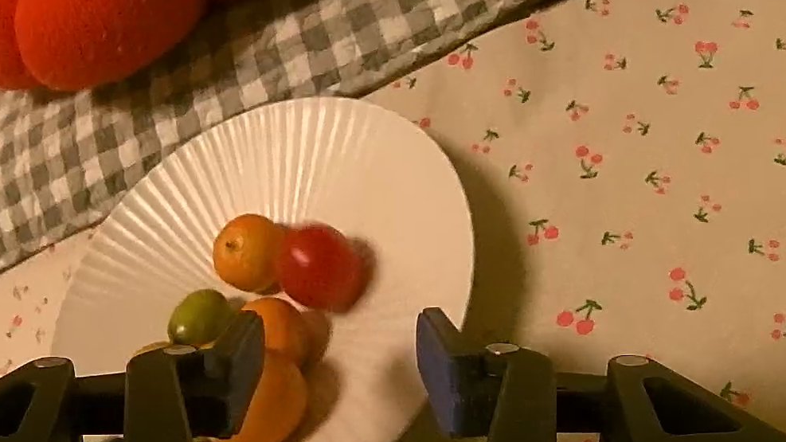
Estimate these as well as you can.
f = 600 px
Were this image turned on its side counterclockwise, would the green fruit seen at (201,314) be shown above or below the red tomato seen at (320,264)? below
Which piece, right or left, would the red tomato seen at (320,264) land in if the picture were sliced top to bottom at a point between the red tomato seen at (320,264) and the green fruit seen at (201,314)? right
